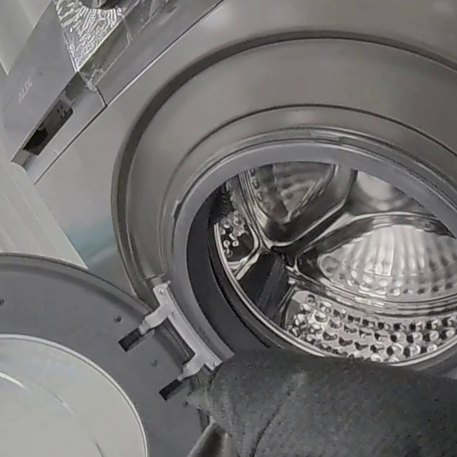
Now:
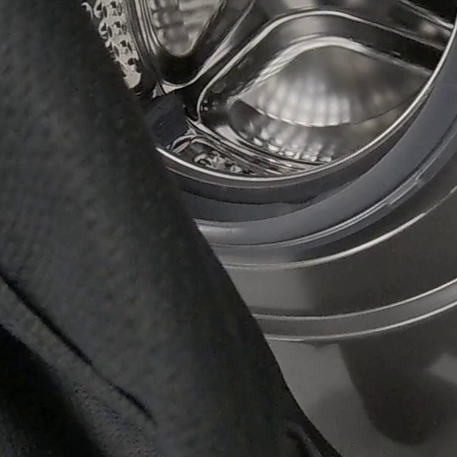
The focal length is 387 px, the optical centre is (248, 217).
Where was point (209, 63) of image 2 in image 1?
[303, 234]
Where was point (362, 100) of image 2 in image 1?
[426, 265]
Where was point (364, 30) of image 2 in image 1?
[427, 220]
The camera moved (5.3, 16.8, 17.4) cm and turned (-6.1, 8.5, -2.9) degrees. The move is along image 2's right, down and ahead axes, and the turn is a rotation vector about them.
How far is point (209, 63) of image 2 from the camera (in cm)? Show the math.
Same point in image 1: (303, 234)
Lens distortion: too large to triangulate
Depth by eye ≈ 50.0 cm
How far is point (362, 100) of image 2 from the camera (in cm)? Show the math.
Same point in image 1: (426, 265)
Lens distortion: too large to triangulate
Depth by eye ≈ 44.9 cm
